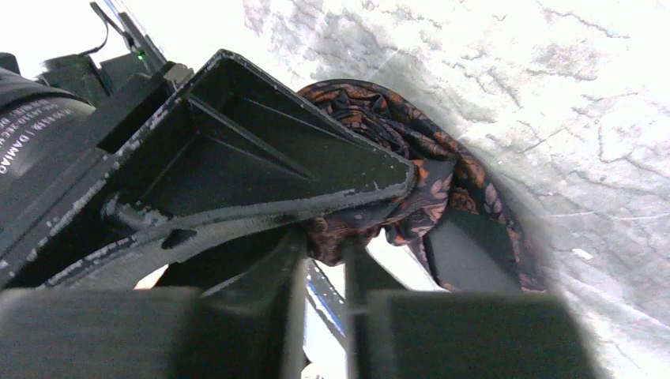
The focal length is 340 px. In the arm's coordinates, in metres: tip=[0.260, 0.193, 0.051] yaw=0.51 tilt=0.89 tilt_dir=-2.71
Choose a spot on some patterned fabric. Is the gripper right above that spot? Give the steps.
Patterned fabric: pixel (368, 108)
Where the gripper would land: (399, 184)
Error right in the image ≈ -0.012 m
Error up in the image ≈ 0.042 m
Image right, in the arm's axes = (cos(yaw), sin(yaw)) = (cos(0.51), sin(0.51)) = (0.873, 0.488)
Image up, in the arm's axes = (-sin(yaw), cos(yaw)) = (-0.488, 0.873)
Move = error right * image right + error up * image up = -0.012 * (0.873, 0.488) + 0.042 * (-0.488, 0.873) = (-0.031, 0.031) m
New position = tip + move = (0.260, 0.193) + (-0.031, 0.031) = (0.229, 0.224) m
Length of the move = sqrt((-0.031)^2 + 0.031^2) = 0.044 m
Lined up (within 0.02 m)? 0.044 >= 0.02, so no
